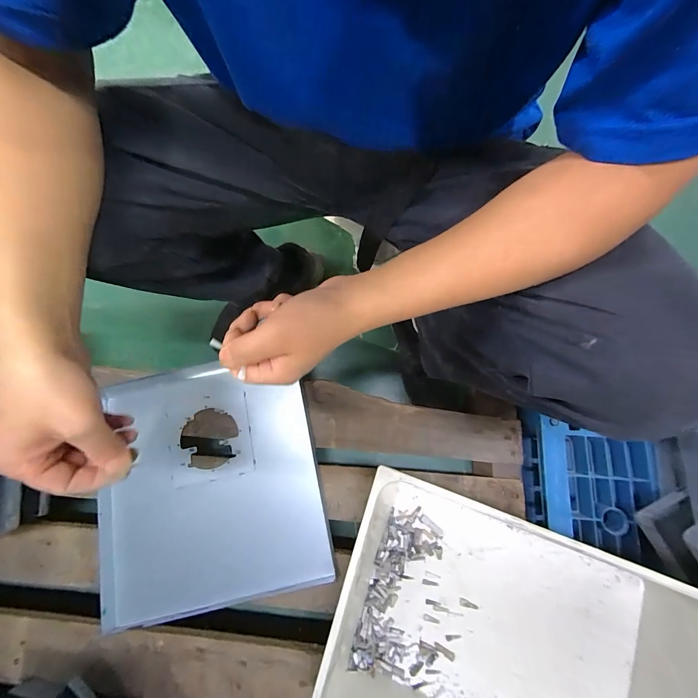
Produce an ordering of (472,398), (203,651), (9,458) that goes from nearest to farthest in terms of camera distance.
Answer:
(9,458) < (203,651) < (472,398)

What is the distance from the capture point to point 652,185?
200mm

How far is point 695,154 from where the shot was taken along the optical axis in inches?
7.35

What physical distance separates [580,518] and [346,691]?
1.227 feet

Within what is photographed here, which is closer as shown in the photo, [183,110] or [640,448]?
[183,110]

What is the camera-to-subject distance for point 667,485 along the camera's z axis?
1.347 feet

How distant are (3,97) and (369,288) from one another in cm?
28.6

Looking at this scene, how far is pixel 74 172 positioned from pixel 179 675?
61.6cm

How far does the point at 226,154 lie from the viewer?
0.355 metres

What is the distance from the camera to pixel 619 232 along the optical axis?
8.48 inches

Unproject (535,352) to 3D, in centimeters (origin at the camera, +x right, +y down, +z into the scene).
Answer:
(14.7, 0.3, 24.8)

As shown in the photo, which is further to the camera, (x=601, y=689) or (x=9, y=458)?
(x=601, y=689)

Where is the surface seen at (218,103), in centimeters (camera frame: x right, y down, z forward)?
(-14.0, -26.3, 33.7)

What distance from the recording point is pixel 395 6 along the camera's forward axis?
0.208 m

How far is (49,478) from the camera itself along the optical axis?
0.775 feet

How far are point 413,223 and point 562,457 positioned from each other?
0.388 metres

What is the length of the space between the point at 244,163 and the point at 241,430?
37.5 centimetres

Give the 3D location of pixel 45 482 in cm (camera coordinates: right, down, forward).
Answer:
(-22.5, 9.9, 23.4)

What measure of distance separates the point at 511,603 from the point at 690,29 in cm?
53.7

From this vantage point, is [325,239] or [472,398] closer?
[472,398]

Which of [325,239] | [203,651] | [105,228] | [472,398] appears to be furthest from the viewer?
[325,239]

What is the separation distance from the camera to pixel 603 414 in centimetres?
22.3

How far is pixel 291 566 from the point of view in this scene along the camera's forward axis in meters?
0.432
